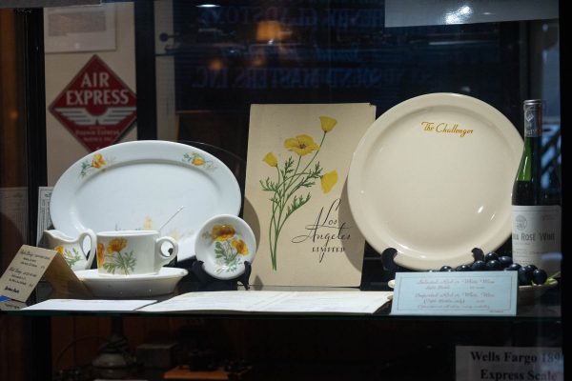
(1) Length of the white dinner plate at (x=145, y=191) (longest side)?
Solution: 0.28 m
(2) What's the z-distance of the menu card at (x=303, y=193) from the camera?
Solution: 1.82 m
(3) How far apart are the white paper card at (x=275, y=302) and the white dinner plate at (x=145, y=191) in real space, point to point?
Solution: 0.33 m
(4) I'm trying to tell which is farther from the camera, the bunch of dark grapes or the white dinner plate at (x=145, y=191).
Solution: The white dinner plate
